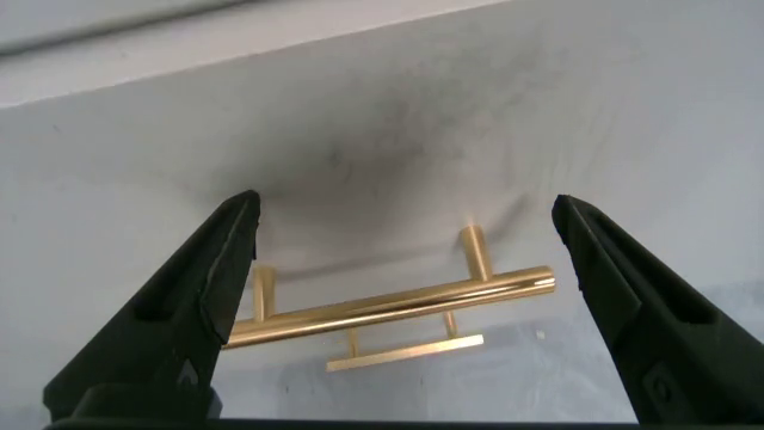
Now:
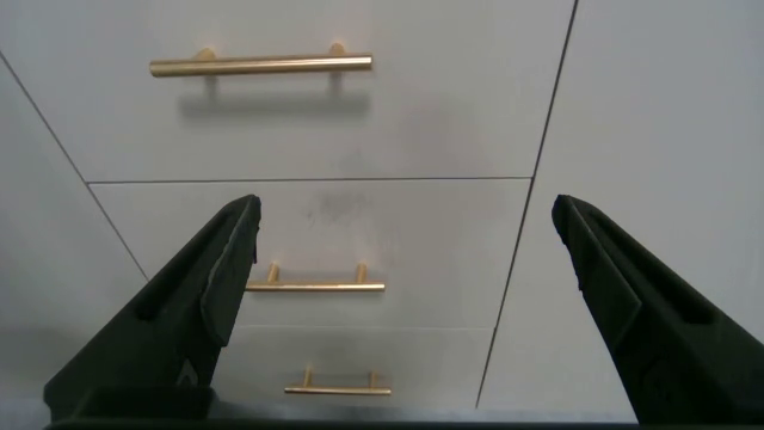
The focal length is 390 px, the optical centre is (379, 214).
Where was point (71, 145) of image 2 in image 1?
out of view
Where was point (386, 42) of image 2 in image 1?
out of view
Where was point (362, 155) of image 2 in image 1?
out of view
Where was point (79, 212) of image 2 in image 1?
out of view
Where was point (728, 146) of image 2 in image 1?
out of view
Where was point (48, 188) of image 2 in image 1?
out of view
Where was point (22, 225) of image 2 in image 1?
out of view
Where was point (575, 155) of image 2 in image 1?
out of view
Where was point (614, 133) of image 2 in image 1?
out of view
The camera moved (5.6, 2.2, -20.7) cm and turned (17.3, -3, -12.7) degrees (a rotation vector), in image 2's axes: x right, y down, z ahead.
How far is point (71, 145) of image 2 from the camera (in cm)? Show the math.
Match in image 1: out of view, so can't triangulate
Depth ≈ 31.6 cm
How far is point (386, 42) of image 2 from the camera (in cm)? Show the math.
Match in image 1: out of view, so can't triangulate
Depth ≈ 26.0 cm
